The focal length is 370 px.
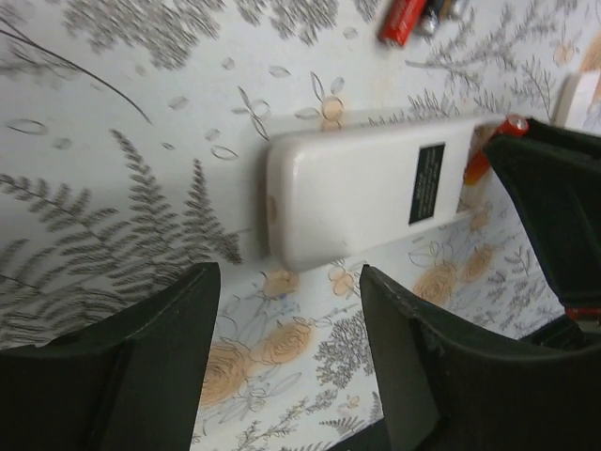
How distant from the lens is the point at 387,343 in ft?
0.355

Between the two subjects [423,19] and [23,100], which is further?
[423,19]

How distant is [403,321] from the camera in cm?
9.2

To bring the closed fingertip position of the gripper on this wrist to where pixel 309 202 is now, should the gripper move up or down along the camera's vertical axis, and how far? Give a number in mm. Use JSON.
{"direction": "up", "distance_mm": 28}

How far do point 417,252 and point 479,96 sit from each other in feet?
0.291

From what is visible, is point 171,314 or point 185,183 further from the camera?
point 185,183

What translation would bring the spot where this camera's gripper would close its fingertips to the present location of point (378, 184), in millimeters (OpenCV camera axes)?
(37, -36, 2)

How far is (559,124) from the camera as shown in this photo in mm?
226

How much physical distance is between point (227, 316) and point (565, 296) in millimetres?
157

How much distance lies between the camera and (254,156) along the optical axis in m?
0.142

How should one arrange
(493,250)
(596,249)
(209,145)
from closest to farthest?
1. (209,145)
2. (596,249)
3. (493,250)

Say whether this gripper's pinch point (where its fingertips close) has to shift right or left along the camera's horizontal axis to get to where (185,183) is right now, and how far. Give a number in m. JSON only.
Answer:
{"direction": "left", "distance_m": 0.038}

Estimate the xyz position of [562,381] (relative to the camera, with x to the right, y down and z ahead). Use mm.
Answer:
(32, 18, 43)

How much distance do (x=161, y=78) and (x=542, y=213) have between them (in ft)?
0.548

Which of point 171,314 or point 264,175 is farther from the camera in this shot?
point 264,175

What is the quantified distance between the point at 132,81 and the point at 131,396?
3.56 inches

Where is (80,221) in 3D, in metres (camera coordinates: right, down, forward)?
(-0.071, -0.003, 0.122)

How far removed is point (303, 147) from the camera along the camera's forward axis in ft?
0.428

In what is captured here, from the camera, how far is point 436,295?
24.3 cm

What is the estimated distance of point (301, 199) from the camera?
135 mm

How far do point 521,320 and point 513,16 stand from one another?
0.259 metres

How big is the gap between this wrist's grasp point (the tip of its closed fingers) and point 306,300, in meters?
0.043

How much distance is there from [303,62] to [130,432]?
0.126 m

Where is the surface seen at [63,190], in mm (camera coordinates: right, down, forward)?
(-73, -12, 116)

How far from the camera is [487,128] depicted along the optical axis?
0.598ft

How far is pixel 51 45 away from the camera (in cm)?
10.0

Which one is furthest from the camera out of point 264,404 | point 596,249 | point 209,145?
point 264,404
